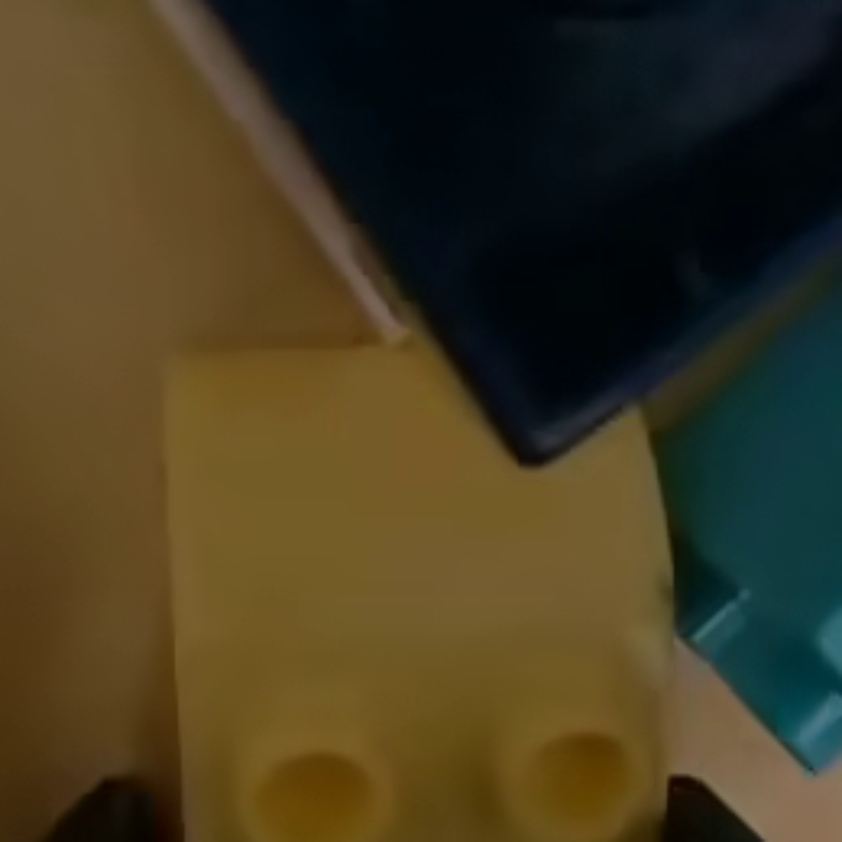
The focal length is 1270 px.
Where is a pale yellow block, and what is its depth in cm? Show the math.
Location: (422, 623)
Endpoints: (183, 728), (655, 705)
Size in pixels = sqrt((655 - 183)^2 + (728 - 705)^2) = 473 px
Actual size: about 2.9 cm
Distance = focal length * actual size / size in pixels = 1270 * 2.9 / 473 = 7.8 cm
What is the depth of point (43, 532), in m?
0.094
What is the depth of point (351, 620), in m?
0.077
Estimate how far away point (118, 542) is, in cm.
9.5
